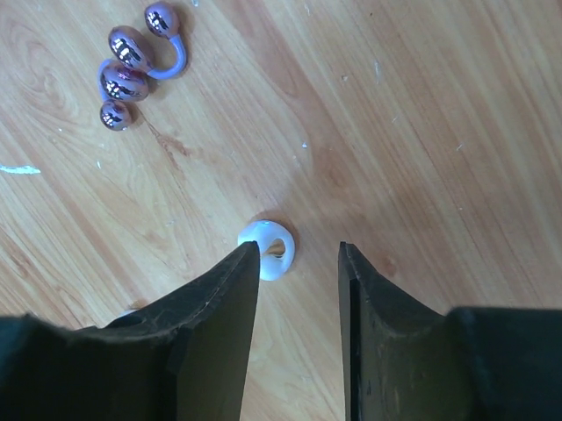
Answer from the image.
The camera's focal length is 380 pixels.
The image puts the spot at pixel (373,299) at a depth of 8.5 cm.
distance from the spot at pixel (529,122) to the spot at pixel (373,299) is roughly 9.1 cm
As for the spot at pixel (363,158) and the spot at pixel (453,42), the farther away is the spot at pixel (363,158).
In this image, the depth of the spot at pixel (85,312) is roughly 24.0 cm.
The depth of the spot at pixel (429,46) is 12.6 cm.
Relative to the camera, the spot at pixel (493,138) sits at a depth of 12.9 cm.
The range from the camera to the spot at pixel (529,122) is 12.4 cm.
